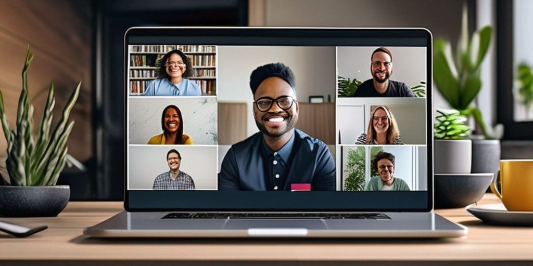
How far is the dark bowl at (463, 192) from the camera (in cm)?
94.6
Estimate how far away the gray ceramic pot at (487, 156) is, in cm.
105.3
